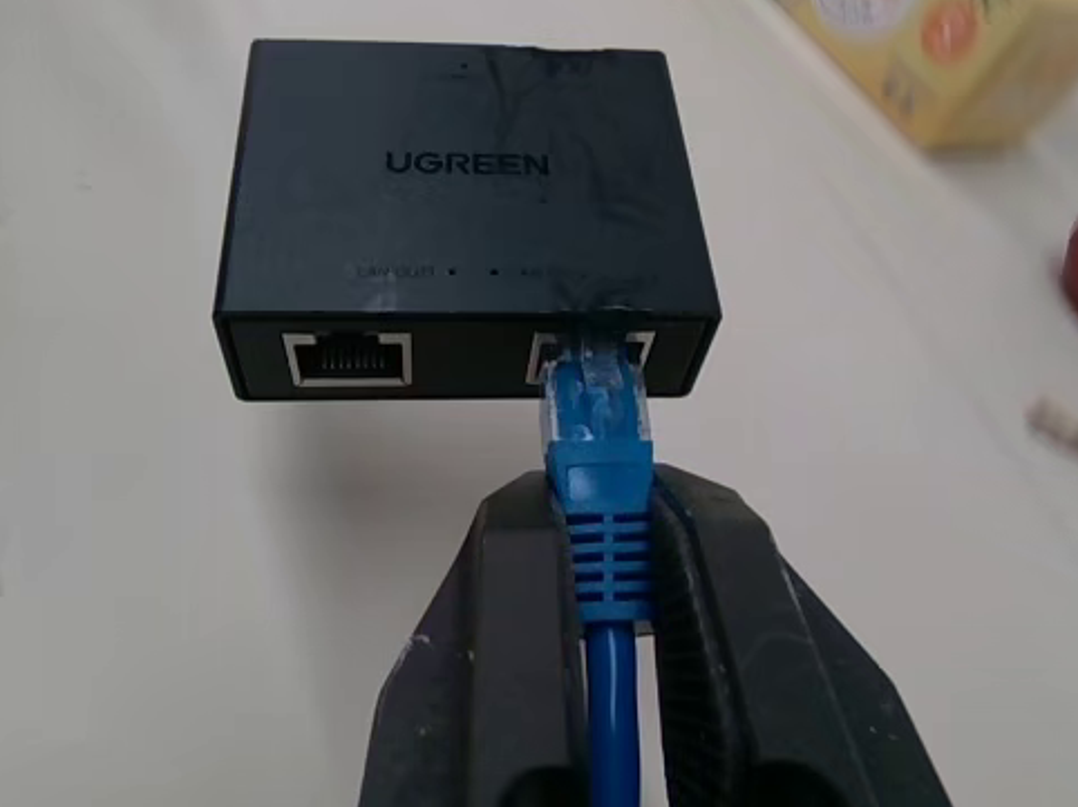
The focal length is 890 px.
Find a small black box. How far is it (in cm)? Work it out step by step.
Pixel: (448, 206)
Edges: (229, 221), (701, 221)
Apparent size = 701 − 229 = 472 px
Actual size ≈ 5.6 cm
Depth = focal length × actual size ÷ apparent size = 890 × 5.6 ÷ 472 = 10.6 cm
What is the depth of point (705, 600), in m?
0.07
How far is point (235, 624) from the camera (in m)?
0.13
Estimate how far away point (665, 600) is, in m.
0.08
